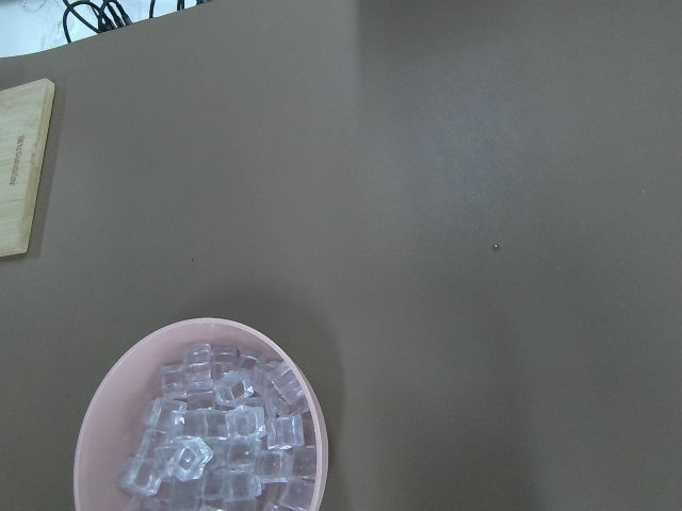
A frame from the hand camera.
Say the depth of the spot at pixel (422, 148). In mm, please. 477 millimetres
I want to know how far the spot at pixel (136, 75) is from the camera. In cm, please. 62.4 centimetres
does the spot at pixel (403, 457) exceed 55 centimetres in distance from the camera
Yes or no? no
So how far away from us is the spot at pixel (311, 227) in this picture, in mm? 486 millimetres
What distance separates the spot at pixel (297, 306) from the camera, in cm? 46.6 centimetres
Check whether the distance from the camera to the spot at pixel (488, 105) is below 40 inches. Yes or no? yes
